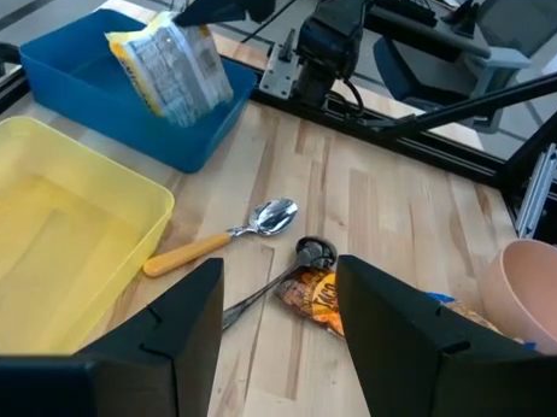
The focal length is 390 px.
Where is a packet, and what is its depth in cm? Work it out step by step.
Pixel: (171, 65)
Edge pixels: (148, 22), (207, 113)
Size in pixels = √((207 − 148)² + (113 − 22)²) = 108 px
Physical size ≈ 11.9 cm
Distance from the camera = focal length × physical size / size in pixels = 390 × 11.9 / 108 = 43.0 cm
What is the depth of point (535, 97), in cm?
54.6
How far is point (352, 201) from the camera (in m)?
0.535
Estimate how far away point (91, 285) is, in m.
0.356
